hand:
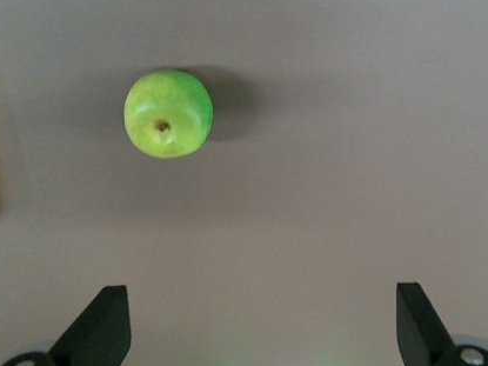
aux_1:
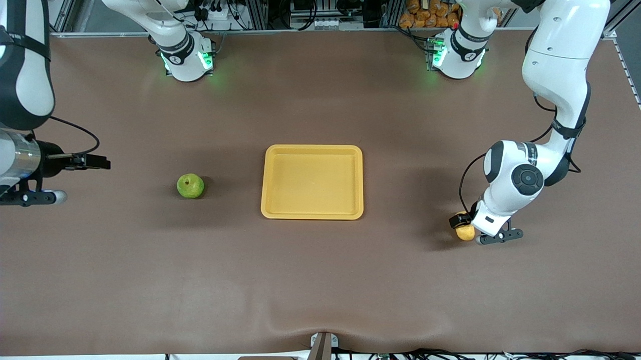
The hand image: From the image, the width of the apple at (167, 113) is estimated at 8 centimetres.
